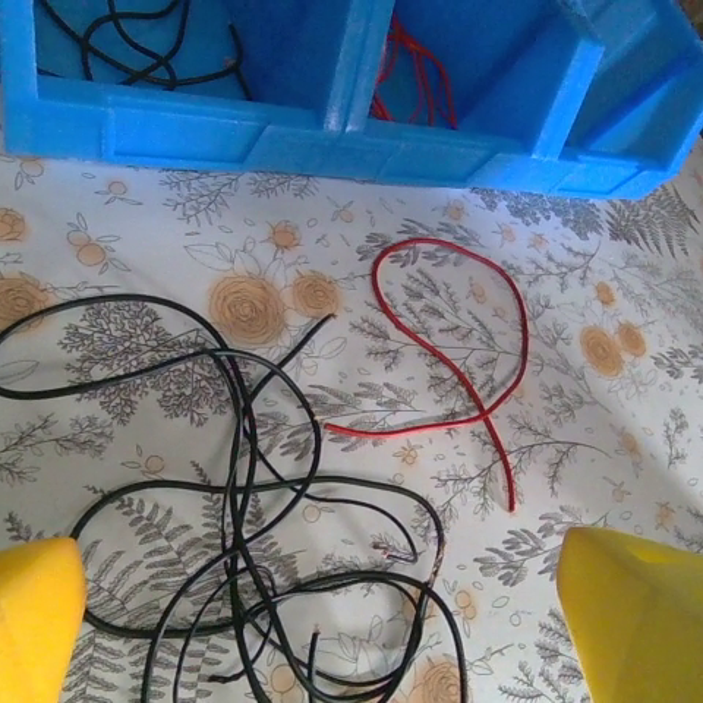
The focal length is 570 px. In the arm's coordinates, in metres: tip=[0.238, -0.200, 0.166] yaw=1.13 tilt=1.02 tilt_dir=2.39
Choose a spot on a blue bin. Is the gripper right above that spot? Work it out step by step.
Blue bin: at (530, 65)
Spot straight below the gripper: (145, 618)
Offset right in the image ≈ 0.179 m
Offset up in the image ≈ 0.309 m
Image right, in the arm's axes = (cos(yaw), sin(yaw)) = (cos(1.13), sin(1.13)) = (0.427, 0.904)
Image up, in the arm's axes = (-sin(yaw), cos(yaw)) = (-0.904, 0.427)
Move = offset right × image right + offset up × image up = 0.179 × (0.427, 0.904) + 0.309 × (-0.904, 0.427) = (-0.203, 0.294) m
Target = tip + move = (0.238, -0.200) + (-0.203, 0.294) = (0.035, 0.094) m
Distance to move = √((-0.203)² + 0.294²) = 0.357 m
Lined up (within 0.02 m)? 0.357 ≥ 0.02, so no
